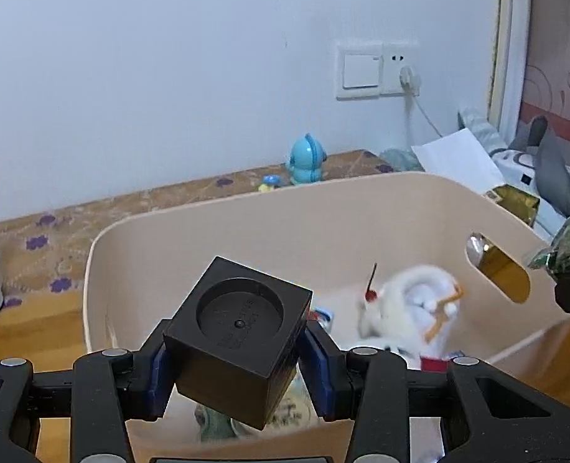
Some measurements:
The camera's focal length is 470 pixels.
Q: Using depth, how far is the spot at (190, 387) from the spot at (402, 327)?
A: about 24.1 cm
Q: Report the depth value at the spot at (175, 29).
A: about 54.0 cm
Q: Which is further off, the spot at (8, 9) or the spot at (241, 397)?
A: the spot at (8, 9)
Q: How far from the camera would you say the spot at (190, 387) is?
A: about 12.3 cm
Q: How far does the spot at (64, 81) lie from the point of view of this shot?
A: about 50.4 cm
